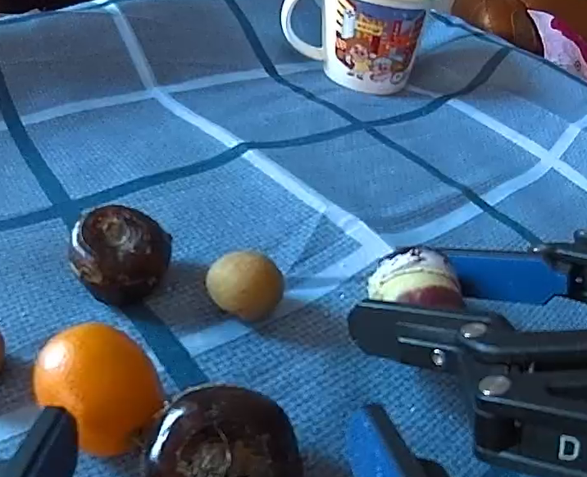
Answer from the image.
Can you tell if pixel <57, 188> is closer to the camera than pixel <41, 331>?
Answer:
no
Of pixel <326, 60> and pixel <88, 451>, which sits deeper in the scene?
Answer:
pixel <326, 60>
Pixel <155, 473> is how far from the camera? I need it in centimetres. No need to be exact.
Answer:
11
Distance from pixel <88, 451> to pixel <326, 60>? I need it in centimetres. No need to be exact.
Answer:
37
